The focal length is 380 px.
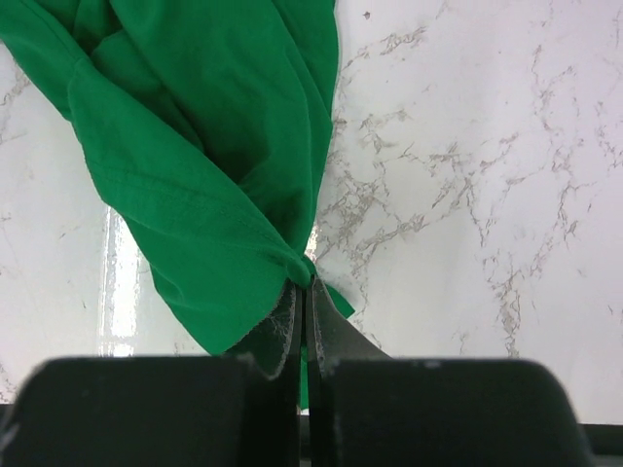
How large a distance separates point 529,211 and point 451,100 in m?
0.111

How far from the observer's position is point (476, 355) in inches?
12.36

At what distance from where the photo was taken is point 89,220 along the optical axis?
0.873 feet

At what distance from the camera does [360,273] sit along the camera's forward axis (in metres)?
0.295

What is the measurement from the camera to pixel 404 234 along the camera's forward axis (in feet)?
0.972

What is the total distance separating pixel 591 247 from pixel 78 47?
413 mm

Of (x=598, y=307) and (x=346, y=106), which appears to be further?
(x=598, y=307)

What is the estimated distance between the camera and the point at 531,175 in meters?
0.306

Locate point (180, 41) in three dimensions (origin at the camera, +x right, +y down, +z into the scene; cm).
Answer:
(-8.3, -12.5, 24.4)

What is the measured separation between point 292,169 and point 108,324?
17.4 cm

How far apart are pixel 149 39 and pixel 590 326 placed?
1.343 feet

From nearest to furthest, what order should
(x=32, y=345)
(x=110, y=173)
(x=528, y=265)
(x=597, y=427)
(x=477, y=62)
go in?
1. (x=110, y=173)
2. (x=32, y=345)
3. (x=477, y=62)
4. (x=528, y=265)
5. (x=597, y=427)

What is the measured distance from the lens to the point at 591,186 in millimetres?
314

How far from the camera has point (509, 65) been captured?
11.62 inches

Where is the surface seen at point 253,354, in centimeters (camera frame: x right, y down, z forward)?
(-1.2, 2.5, 7.8)

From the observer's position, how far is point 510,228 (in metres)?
0.308

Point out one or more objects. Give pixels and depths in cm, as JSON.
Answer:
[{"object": "green t-shirt", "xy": [204, 185], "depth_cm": 20.4}]

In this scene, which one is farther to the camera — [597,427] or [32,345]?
[597,427]
